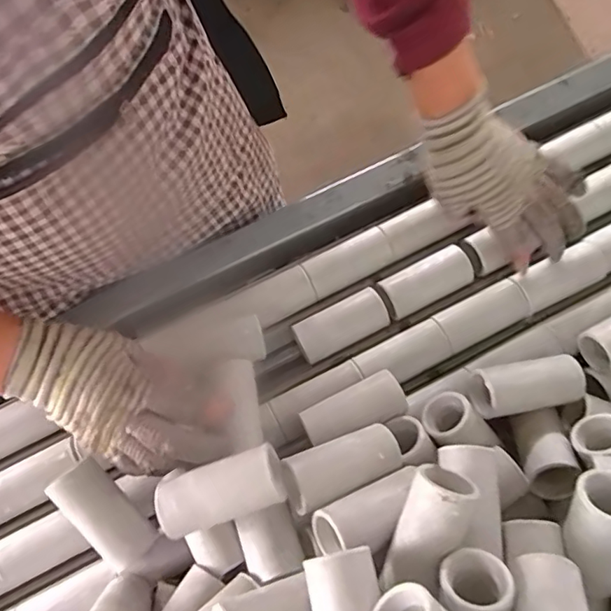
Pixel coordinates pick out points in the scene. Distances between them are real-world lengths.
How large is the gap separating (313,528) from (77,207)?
0.866 ft

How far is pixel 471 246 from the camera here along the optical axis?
0.504 m

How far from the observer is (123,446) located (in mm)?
380

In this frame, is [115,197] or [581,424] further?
[581,424]

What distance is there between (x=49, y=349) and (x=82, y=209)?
4.12 inches

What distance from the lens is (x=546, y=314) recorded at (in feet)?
1.592

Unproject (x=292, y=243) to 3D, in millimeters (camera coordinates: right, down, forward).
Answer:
(-13, -61, 528)

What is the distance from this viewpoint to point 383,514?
354 millimetres

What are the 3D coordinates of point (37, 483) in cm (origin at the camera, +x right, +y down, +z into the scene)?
(-22.1, 14.7, 43.8)

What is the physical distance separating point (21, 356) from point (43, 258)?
0.069m

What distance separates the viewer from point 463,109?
1.355ft

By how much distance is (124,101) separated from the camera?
0.321 m

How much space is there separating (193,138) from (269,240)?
138 millimetres

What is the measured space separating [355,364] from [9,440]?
0.302m

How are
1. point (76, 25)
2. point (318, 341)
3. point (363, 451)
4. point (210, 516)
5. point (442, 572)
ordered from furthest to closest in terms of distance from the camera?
point (318, 341) → point (363, 451) → point (210, 516) → point (442, 572) → point (76, 25)

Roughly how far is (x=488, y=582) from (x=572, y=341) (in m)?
0.236

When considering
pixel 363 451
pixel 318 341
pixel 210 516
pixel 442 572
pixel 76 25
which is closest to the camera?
pixel 76 25

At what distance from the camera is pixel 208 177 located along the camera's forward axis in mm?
442

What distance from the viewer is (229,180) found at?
0.473 meters

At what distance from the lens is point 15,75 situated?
0.200 meters

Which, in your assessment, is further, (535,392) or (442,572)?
(535,392)

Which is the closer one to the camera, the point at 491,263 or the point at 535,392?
the point at 535,392

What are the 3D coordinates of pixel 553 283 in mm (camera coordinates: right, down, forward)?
(225, -19, 492)
